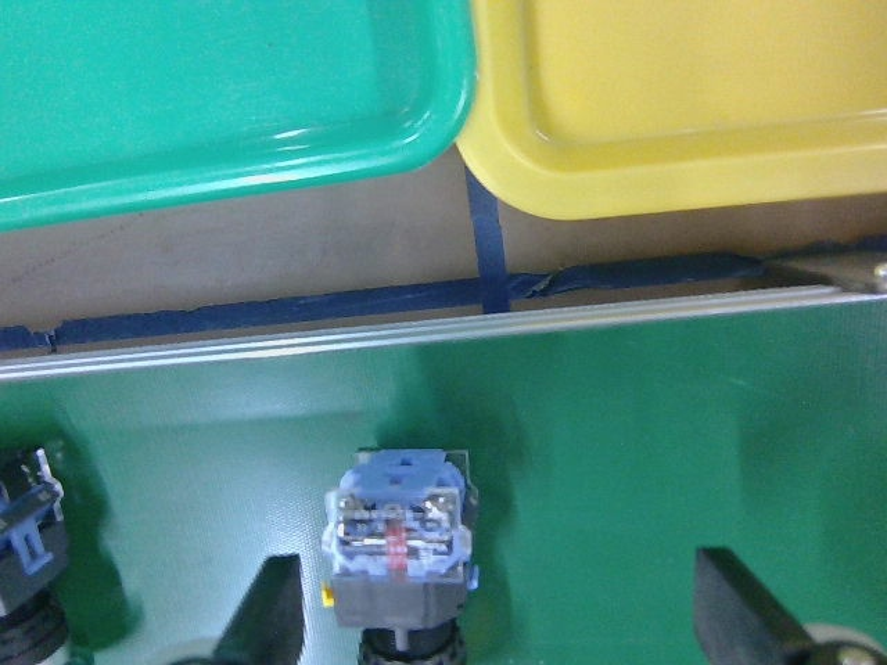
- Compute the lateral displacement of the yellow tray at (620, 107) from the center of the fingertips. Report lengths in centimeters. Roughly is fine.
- 5 cm right
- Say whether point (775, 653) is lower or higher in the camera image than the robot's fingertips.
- lower
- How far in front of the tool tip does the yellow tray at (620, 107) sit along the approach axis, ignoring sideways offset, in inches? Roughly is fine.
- approx. 3 in
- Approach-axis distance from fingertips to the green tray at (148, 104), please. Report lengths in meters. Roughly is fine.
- approx. 0.08 m
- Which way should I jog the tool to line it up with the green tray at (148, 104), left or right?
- left
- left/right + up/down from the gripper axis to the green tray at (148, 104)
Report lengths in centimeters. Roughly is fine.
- 12 cm left and 13 cm up
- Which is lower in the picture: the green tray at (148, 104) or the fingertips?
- the fingertips
